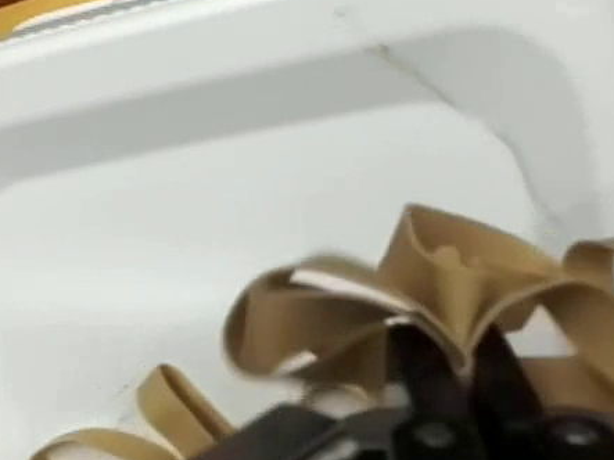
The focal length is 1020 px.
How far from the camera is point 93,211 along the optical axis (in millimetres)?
330

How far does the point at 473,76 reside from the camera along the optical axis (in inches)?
11.40

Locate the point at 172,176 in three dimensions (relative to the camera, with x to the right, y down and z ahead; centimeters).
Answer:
(-4.3, -1.7, 32.1)

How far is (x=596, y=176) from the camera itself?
0.288 metres

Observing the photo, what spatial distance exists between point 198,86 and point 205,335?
0.265 feet

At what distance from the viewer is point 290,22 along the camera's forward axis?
29.7cm

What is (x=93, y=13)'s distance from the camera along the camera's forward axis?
446 millimetres

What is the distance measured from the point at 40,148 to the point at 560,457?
244 millimetres

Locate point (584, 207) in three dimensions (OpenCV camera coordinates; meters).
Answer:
(0.078, -0.006, 0.292)

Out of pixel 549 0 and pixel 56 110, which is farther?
pixel 56 110

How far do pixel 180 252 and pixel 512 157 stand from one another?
0.108 m

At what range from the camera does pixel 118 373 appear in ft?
1.119

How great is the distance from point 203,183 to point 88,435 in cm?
9.9

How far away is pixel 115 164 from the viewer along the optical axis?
325 millimetres

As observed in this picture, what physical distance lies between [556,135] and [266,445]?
0.618 ft

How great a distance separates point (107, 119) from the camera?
32.1cm

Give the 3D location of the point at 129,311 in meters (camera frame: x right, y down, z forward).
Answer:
(-0.059, 0.027, 0.335)

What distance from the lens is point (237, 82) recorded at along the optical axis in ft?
1.008

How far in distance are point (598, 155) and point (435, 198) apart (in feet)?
0.154
